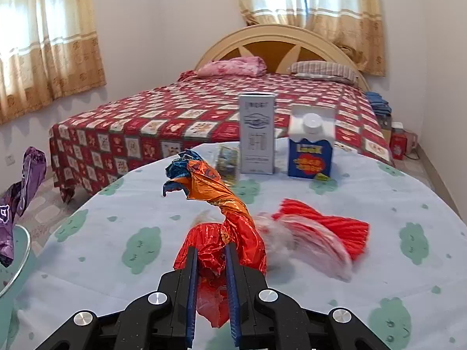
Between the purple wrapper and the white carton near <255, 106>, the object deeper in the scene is the white carton.
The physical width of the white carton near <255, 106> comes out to five centimetres.
